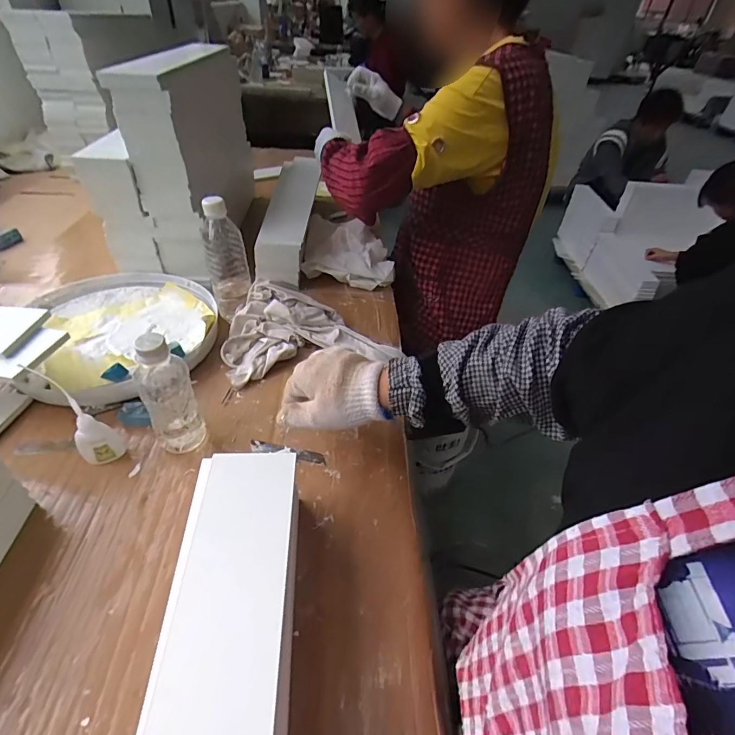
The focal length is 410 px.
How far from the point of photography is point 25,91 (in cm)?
132.1

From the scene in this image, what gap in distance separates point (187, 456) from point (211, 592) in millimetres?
219

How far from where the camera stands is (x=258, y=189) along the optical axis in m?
1.300

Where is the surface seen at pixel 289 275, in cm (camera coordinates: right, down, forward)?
(-15.4, -18.2, 81.5)

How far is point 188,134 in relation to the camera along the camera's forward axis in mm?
1048

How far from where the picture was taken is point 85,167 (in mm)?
656

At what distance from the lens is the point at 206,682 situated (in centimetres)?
29.8

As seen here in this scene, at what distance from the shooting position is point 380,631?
0.396 m

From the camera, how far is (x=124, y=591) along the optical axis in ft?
1.331

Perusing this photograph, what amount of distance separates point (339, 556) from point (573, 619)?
29.6 cm

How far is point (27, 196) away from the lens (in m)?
1.169

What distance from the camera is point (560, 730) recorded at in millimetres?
178

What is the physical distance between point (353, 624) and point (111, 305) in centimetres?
63.2

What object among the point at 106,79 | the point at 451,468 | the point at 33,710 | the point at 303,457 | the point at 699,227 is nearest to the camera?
the point at 33,710

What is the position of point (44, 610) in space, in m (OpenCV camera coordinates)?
(-0.304, 0.228, 0.390)

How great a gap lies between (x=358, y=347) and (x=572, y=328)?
36.3 centimetres

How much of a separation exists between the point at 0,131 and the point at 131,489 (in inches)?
65.49

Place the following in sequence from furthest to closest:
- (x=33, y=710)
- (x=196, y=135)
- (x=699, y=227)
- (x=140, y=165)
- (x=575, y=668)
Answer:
(x=699, y=227), (x=196, y=135), (x=140, y=165), (x=33, y=710), (x=575, y=668)

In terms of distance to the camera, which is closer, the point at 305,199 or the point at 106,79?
the point at 106,79

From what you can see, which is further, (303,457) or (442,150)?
(442,150)

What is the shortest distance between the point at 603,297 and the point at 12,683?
8.919 ft

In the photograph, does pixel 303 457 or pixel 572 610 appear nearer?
pixel 572 610

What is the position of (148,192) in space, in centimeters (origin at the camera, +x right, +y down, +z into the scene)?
(-35.9, -28.8, 68.1)
